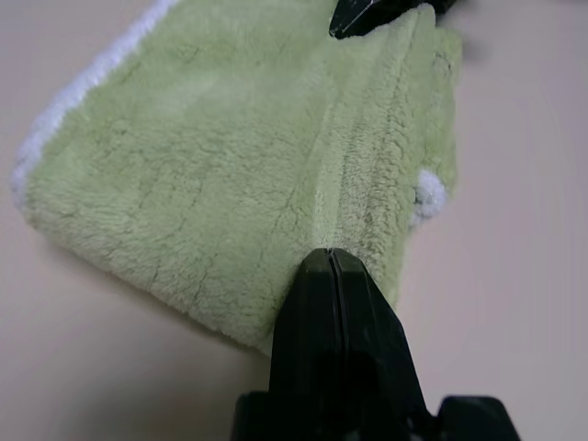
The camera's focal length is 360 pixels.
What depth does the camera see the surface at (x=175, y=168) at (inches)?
6.5 inches
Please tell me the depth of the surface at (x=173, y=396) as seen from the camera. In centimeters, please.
11.7 centimeters
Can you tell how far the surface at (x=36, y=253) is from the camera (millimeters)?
143 millimeters
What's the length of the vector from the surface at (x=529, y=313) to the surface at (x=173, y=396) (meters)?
0.136 meters
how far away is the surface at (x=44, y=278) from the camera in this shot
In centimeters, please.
13.7 centimeters
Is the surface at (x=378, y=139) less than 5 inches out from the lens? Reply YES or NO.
NO
